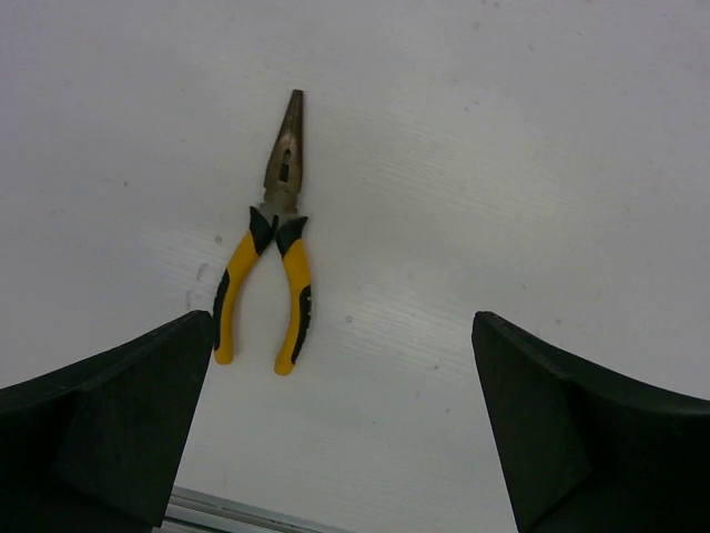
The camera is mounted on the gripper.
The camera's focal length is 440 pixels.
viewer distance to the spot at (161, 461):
11.2 cm
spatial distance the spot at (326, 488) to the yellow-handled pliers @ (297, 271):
15.3 cm
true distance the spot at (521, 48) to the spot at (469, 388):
20.8 cm
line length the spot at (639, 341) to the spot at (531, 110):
16.6 cm
